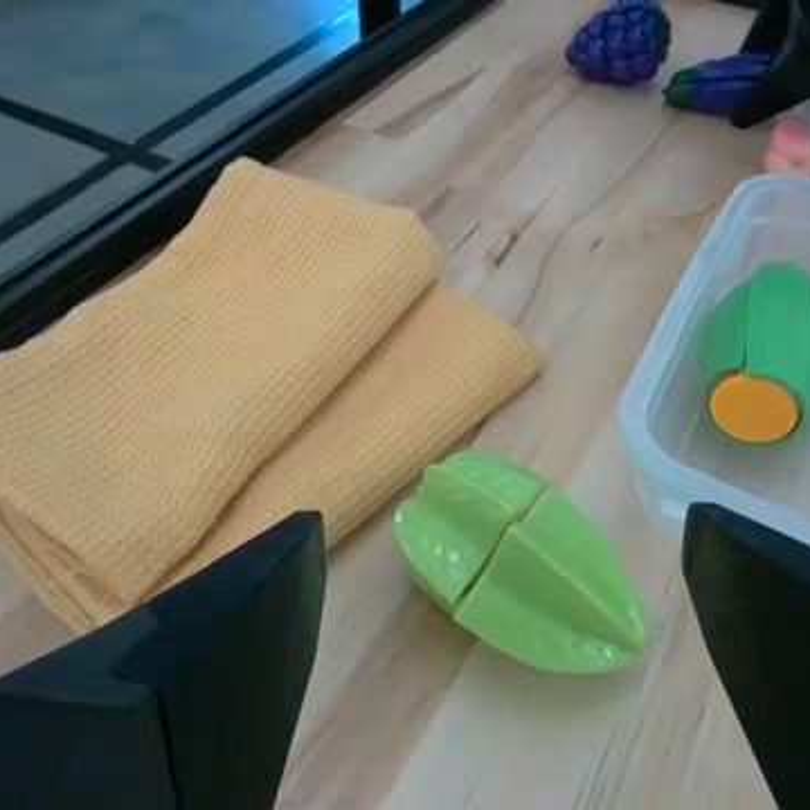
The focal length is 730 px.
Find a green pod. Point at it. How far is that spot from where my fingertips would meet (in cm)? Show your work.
Where the fingertips would meet: at (502, 540), depth ≈ 11.0 cm
Green pod: at (514, 563), depth ≈ 20.1 cm
Ahead = object depth − fingertip depth = 20.1 − 11.0 = 9.1 cm
Right of the fingertips ≈ 1.2 cm
Down from the fingertips ≈ 2.2 cm
Total distance = √(ahead² + right² + down²) = √(9.1² + 1.2² + 2.2²) = 9.4 cm
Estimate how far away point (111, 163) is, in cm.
195.9
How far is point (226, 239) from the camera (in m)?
0.293
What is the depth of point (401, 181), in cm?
38.6
